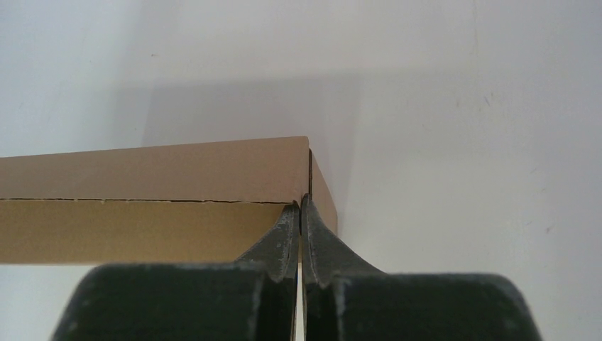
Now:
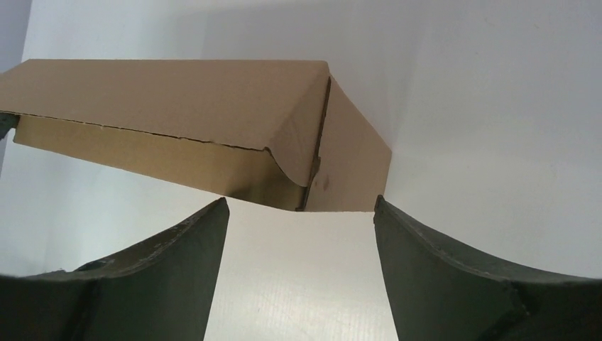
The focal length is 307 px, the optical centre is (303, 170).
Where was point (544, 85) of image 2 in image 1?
[472, 181]
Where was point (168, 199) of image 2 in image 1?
hidden
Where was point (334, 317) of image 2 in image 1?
out of view
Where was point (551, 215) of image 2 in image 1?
hidden
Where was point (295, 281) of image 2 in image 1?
out of view
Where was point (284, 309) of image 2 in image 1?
out of view
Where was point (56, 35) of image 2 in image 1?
out of view
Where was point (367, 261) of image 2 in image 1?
out of view
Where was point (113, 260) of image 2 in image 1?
on the gripper
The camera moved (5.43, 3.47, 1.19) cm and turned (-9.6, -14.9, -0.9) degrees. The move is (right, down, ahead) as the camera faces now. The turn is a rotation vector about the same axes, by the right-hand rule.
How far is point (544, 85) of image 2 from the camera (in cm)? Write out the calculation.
In image 1: (472, 181)
Lens distortion: small
With the camera's turn undone = (472, 181) rotated by (9.6, 14.9, 0.9) degrees = (599, 130)
Shift in x = 599 - 544 = 55 px
Pixels from centre = 599 - 303 = 296 px
Depth = (focal length × move right - pixels from centre × move ahead) / shift = (307 × 5.43 - 296 × 1.19) / 55 = (1667.01 - 352.24) / 55 = 1314.77 / 55 = 23.9 cm
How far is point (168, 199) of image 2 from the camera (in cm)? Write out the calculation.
In image 1: hidden, so can't triangulate
Depth ≈ 40.6 cm
